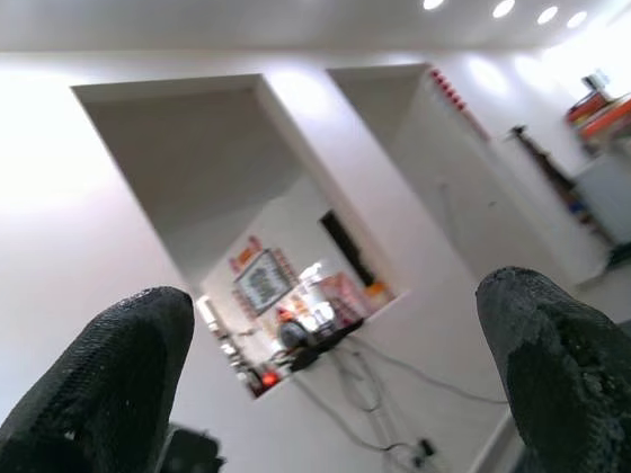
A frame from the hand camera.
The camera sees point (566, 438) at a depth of 7.1 centimetres.
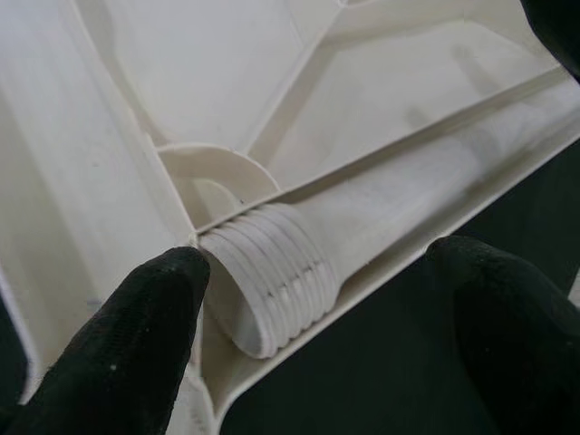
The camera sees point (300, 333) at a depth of 11.4 centimetres.
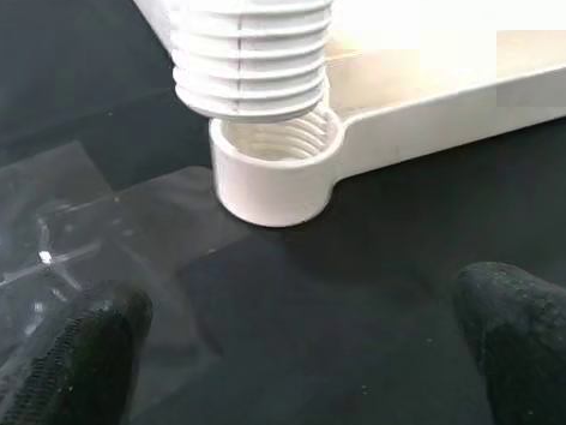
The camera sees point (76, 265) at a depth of 19.5 centimetres.
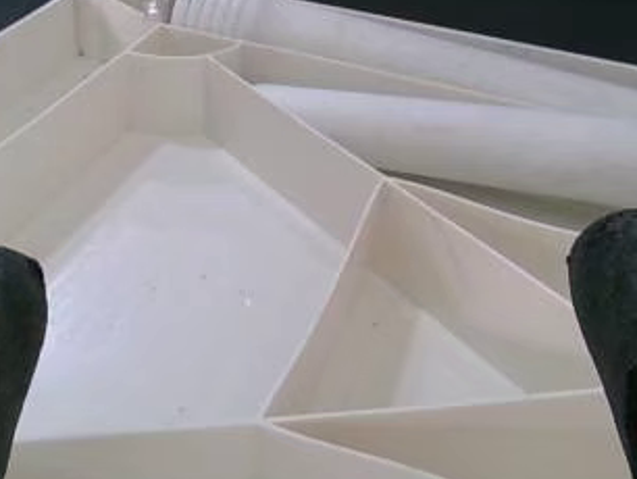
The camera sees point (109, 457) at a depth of 17.4 centimetres.
